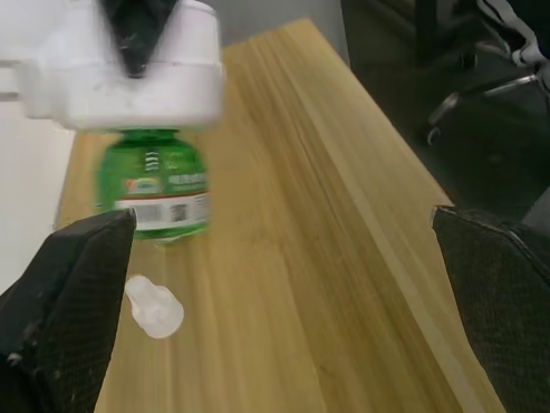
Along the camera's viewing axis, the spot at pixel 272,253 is 11.8 inches out.
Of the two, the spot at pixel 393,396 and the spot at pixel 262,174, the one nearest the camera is the spot at pixel 393,396.
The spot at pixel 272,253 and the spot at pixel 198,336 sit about 2.8 inches from each other.
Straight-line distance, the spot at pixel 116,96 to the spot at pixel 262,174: 9.1 inches.
